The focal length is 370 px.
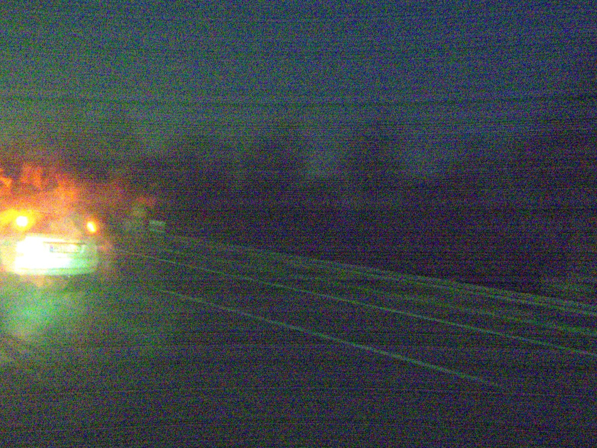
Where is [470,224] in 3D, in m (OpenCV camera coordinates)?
(8.60, 0.02, 18.70)

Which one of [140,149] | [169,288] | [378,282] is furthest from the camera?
[140,149]

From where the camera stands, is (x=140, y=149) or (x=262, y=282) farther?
(x=140, y=149)

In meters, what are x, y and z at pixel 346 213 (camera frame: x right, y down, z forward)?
(2.43, -0.50, 18.71)

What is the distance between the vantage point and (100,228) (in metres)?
5.98

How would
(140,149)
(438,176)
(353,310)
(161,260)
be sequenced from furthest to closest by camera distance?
(140,149) → (438,176) → (161,260) → (353,310)

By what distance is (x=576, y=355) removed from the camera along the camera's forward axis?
22.8ft

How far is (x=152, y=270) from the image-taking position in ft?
33.9

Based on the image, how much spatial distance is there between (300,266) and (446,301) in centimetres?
652

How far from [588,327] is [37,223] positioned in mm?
13121

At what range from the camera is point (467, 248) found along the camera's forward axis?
60.6ft

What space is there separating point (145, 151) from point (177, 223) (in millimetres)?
9965

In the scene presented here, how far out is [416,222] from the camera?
20895 mm

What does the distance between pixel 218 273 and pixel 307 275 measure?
12.2 feet

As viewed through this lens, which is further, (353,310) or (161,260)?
(161,260)

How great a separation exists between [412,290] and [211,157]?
2031 centimetres

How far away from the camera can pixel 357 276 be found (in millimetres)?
15129

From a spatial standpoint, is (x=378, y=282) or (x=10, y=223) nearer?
(x=10, y=223)

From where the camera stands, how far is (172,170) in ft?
89.5

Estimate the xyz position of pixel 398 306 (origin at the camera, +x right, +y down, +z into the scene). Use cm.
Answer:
(273, 217, 1008)

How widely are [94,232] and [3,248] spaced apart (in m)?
1.49

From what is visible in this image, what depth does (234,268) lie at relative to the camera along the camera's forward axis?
13512mm

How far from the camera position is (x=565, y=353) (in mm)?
6998
